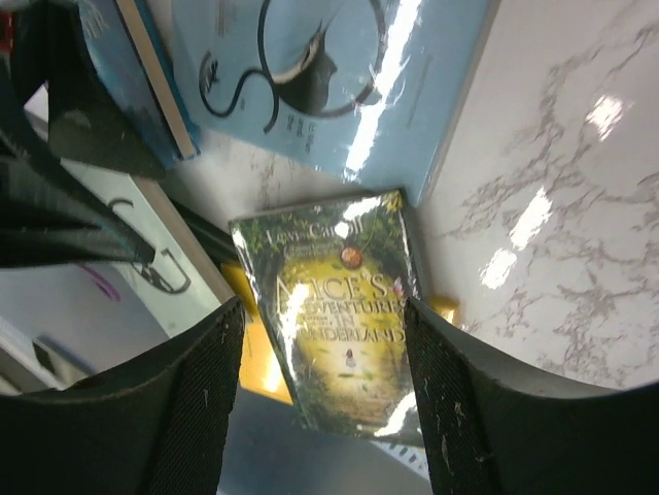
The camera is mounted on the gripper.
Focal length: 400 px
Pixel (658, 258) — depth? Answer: about 22.7 cm
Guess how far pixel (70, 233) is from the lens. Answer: about 20.5 cm
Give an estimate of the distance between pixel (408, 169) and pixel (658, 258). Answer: about 15.1 cm
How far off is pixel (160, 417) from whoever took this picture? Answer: about 7.5 cm
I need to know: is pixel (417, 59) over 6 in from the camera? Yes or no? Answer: yes
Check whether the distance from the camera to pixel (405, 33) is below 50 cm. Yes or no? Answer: yes
